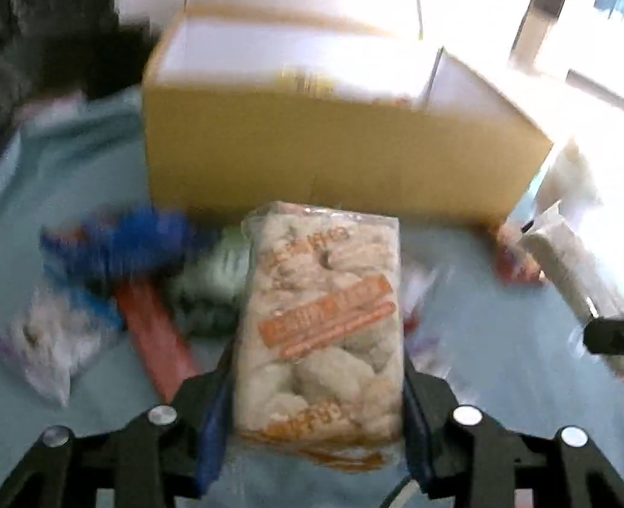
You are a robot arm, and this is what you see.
1. Tell me if the red bar at x=155, y=342 is nearer to the camera than 0.1 m. True or false?
false
2. Depth check: is the open cardboard box at x=331, y=150 in front of the blue packet at x=133, y=240 from the camera's point of view? True or false?
false
3. The point at x=74, y=96 — depth?
~0.339 m
4. Need depth of the point at x=137, y=249 from the camera.
~0.193 m
